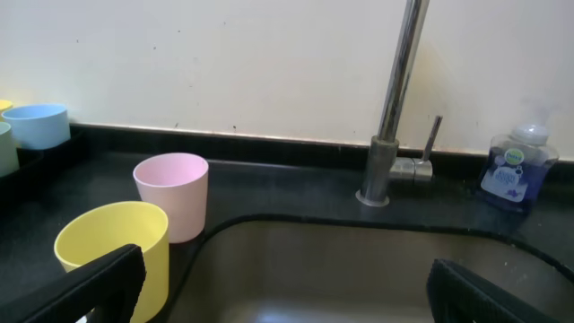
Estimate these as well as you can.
Going by the picture, should the faucet be shifted left or right to make it more off-centre?
A) right
B) left
Answer: A) right
Treating the picture as a map oriented with south at the top, which is further south: the pink cup or the faucet?
A) the pink cup
B) the faucet
Answer: B) the faucet
When handing tools across in bottom-to-top image order, which of the faucet or the blue soap bottle at (511,170) passes over last?
A) the blue soap bottle
B) the faucet
Answer: B) the faucet
If the column index for the faucet were accidentally copied from the blue soap bottle at (511,170), would it be too large or too small, with columns numbered left to right?
A) too large
B) too small
Answer: A) too large
Were this image turned on its side clockwise, would the blue soap bottle at (511,170) be shown above or below the pink cup?
A) below
B) above
Answer: A) below
